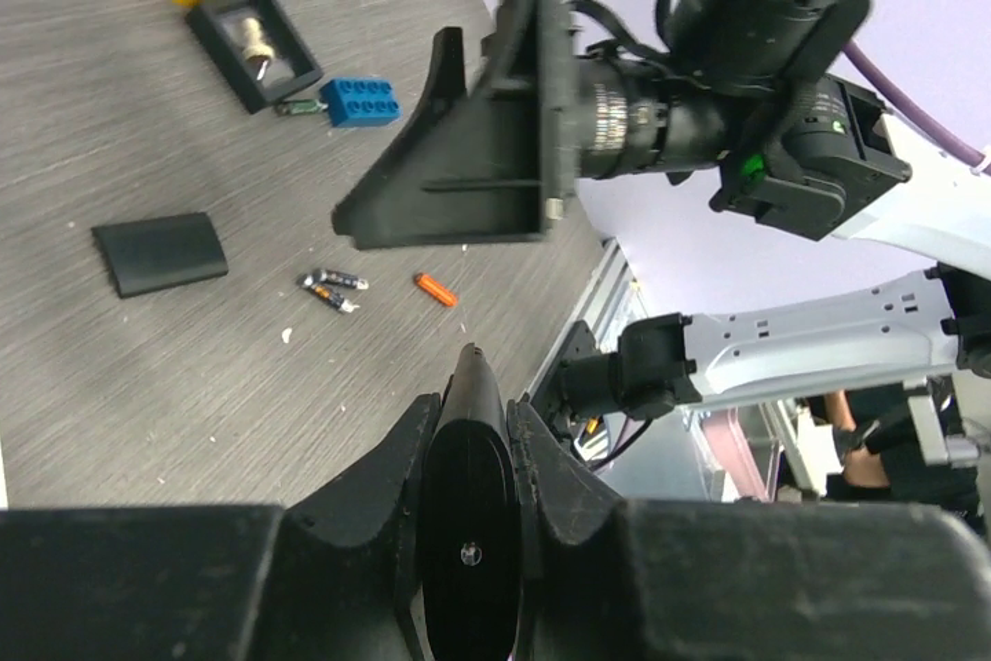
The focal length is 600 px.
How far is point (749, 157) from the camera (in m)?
0.29
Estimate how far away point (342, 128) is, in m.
0.47
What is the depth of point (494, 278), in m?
0.59
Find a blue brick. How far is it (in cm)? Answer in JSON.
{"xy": [361, 102], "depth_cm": 46.5}
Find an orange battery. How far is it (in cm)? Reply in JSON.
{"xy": [425, 281], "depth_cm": 49.8}
